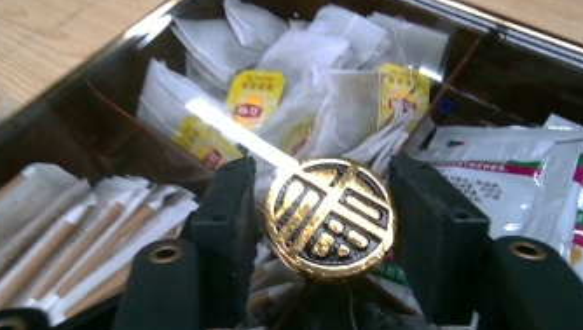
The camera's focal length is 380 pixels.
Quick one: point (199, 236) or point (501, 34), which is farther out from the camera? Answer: Point (501, 34)
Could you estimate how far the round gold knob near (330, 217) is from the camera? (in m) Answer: 0.088 meters
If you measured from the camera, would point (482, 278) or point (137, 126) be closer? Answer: Point (482, 278)
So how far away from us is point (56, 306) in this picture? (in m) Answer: 0.129 meters
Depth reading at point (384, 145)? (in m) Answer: 0.142 meters
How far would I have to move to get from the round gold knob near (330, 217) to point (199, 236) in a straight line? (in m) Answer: 0.031 meters
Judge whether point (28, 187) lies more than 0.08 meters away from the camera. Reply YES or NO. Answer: YES
